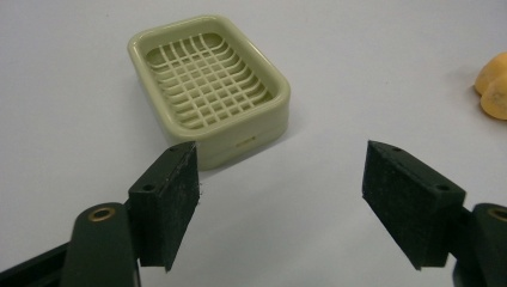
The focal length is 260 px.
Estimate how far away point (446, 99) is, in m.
0.21
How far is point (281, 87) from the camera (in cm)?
17.0
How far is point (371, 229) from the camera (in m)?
0.15
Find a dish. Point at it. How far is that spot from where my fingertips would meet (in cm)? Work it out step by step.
Where the fingertips would meet: pixel (275, 160), depth ≈ 11.4 cm
Dish: pixel (209, 84), depth ≈ 19.3 cm
Forward = object depth - fingertip depth = 19.3 - 11.4 = 7.9 cm
Right of the fingertips ≈ -4.2 cm
Down from the fingertips ≈ -5.2 cm
Straight-line distance = sqrt(forward^2 + right^2 + down^2) = sqrt(7.9^2 + (-4.2)^2 + (-5.2)^2) = 10.3 cm
